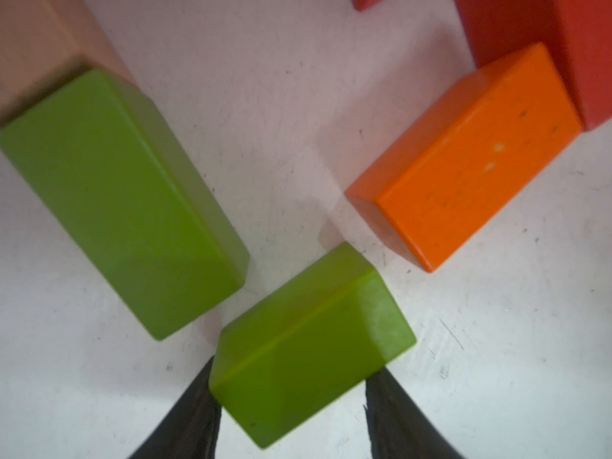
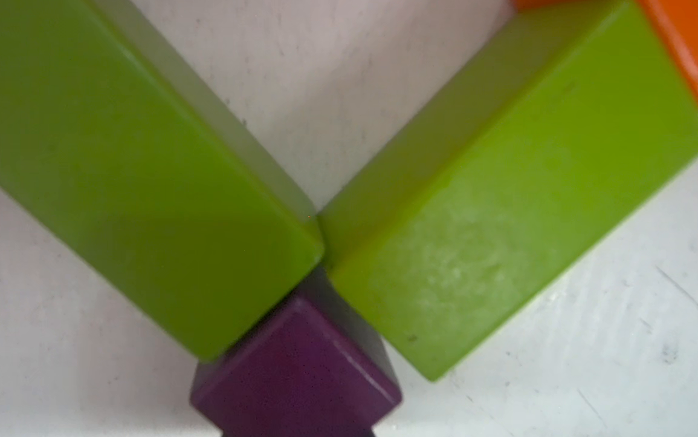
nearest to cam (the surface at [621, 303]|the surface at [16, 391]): The surface at [16, 391]
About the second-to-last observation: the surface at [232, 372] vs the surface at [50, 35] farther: The surface at [232, 372]
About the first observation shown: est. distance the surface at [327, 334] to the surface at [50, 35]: 10 cm
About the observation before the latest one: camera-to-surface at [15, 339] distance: 9 cm
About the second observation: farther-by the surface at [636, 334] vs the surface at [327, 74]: 4 cm
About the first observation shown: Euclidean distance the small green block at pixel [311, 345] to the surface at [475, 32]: 11 cm
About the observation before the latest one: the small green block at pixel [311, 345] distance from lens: 8 cm
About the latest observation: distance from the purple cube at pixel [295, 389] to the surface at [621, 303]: 9 cm
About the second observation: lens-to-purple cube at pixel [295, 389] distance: 8 cm
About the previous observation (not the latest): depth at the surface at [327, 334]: 8 cm
